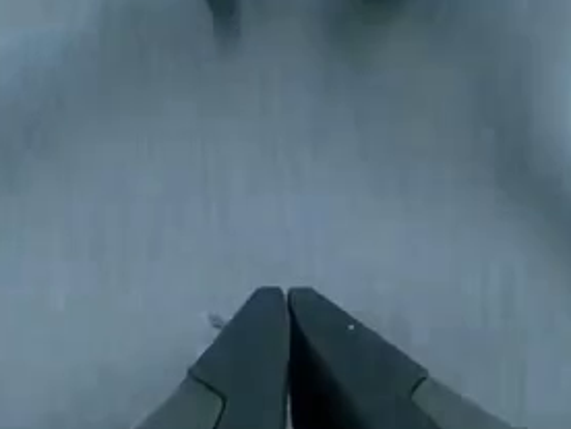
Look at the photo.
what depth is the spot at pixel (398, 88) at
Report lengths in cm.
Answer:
17.8 cm
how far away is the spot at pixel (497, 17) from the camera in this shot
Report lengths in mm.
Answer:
191 mm
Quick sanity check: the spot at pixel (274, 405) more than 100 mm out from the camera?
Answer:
no
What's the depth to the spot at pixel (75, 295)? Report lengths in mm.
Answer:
147 mm
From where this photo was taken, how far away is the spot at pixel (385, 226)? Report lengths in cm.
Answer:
15.9 cm
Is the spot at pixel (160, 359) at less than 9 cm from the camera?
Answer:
no
